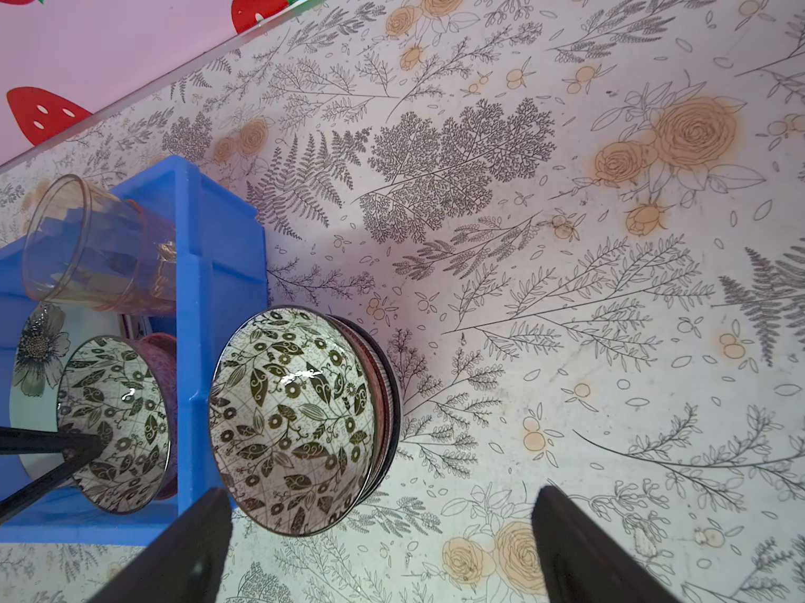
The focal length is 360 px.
Input: If this photo were printed as a transparency, would the blue plastic bin at [221, 235] appear on the right or left when viewed face-down?
Output: right
Input: In an upside-down mirrored copy of this picture, flipped only top to bottom, which half holds the part of the blue plastic bin at [221, 235]: right or left?
Output: left
